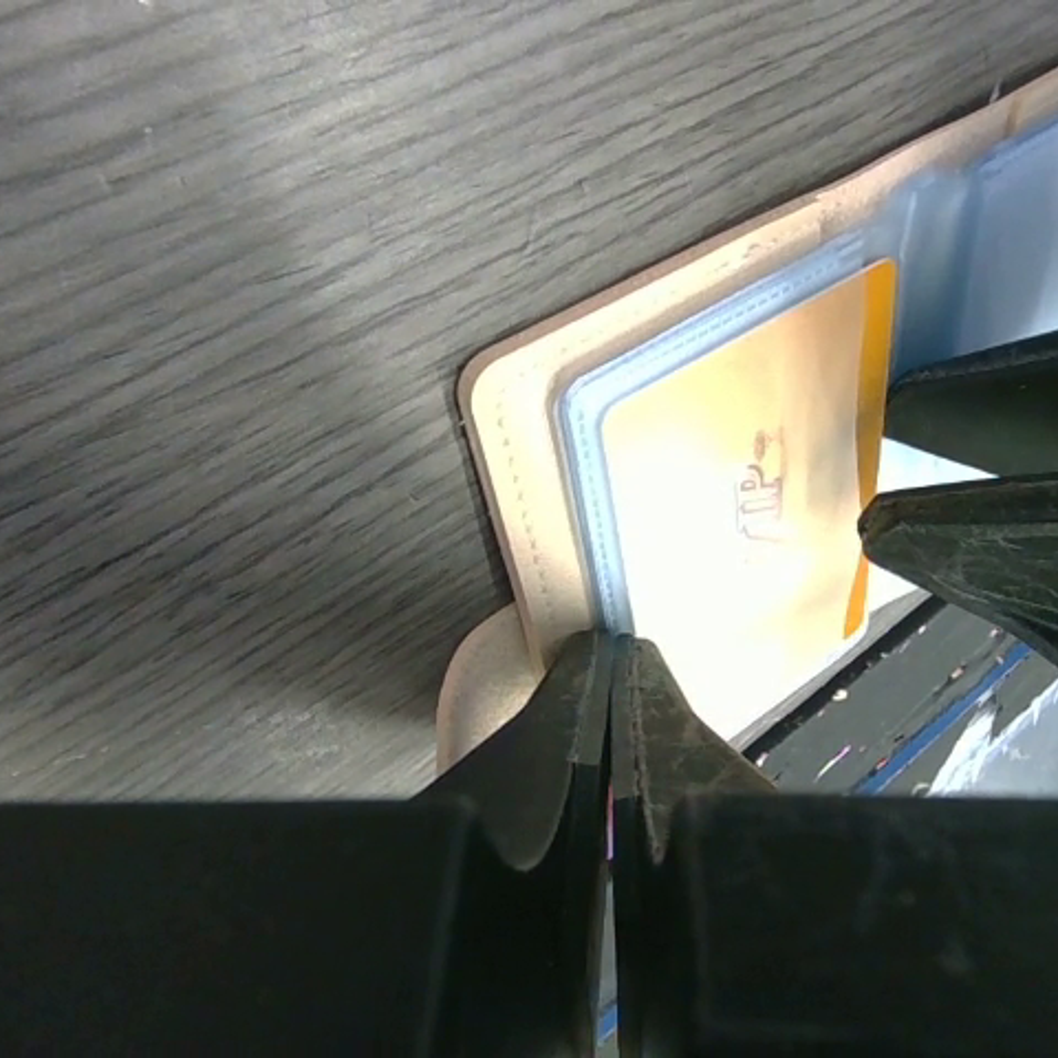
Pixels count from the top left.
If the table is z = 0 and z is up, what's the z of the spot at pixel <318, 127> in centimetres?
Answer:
Its height is 0.0 centimetres.
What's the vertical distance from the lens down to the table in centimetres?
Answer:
The camera is at 8.8 centimetres.
